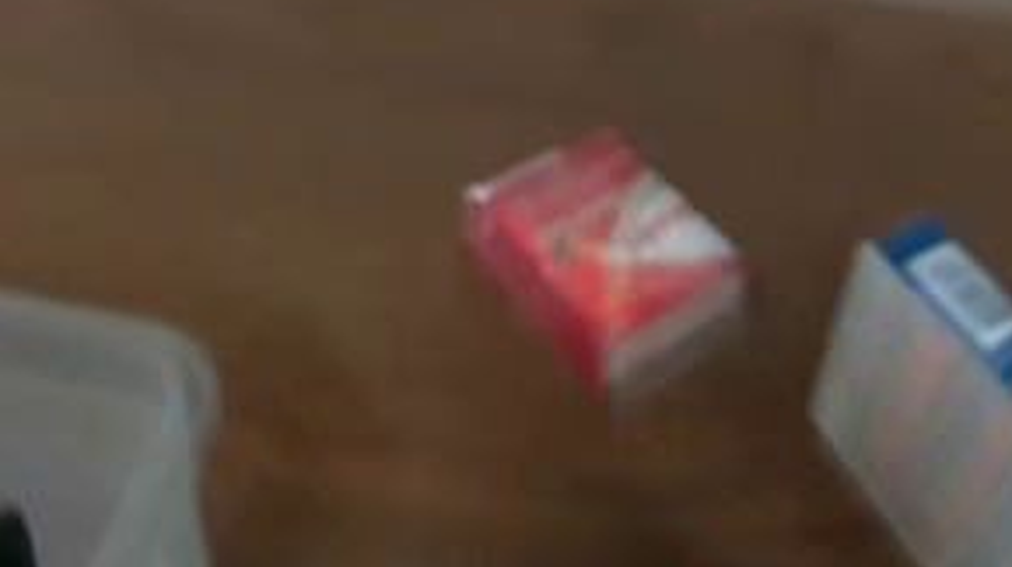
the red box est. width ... 9 cm
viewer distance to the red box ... 39 cm
